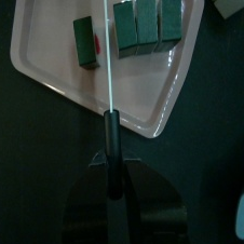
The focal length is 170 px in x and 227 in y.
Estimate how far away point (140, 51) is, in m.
0.19
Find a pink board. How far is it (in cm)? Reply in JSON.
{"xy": [43, 67], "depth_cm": 22.0}
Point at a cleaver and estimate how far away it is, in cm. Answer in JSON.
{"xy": [112, 134], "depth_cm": 12.0}
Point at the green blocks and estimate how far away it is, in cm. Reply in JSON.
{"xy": [140, 22], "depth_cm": 17.4}
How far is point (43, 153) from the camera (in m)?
0.23
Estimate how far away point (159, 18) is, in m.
0.18
